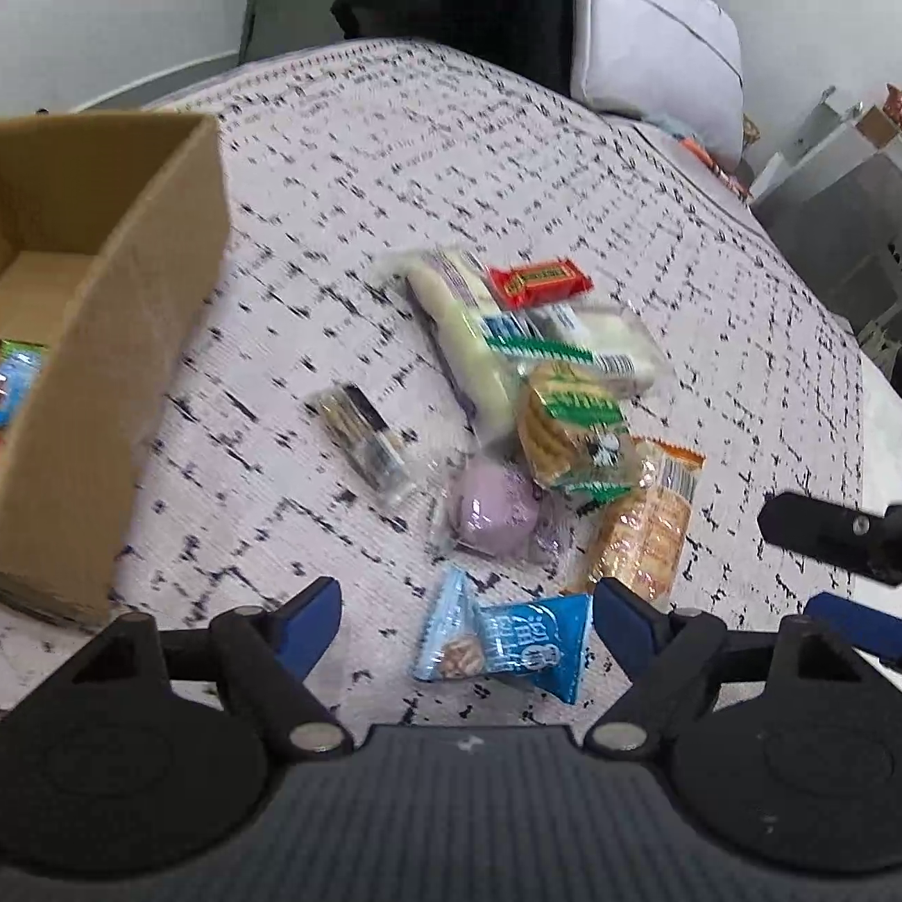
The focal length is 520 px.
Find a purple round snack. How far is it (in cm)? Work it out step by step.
Location: (496, 505)
Edge pixels: (483, 556), (506, 462)
Apparent size = sqrt((506 - 483)^2 + (556 - 462)^2) = 97 px
Physical size: about 4.0 cm
Distance = focal length * physical size / apparent size = 520 * 4.0 / 97 = 21.4 cm
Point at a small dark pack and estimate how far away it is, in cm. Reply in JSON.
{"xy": [363, 438], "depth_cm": 20.8}
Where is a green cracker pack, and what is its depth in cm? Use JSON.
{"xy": [573, 424], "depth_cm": 20.5}
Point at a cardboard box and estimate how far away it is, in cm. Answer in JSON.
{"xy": [98, 334], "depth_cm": 12.4}
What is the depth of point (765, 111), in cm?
63.6
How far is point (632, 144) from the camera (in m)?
0.429
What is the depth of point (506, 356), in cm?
22.3
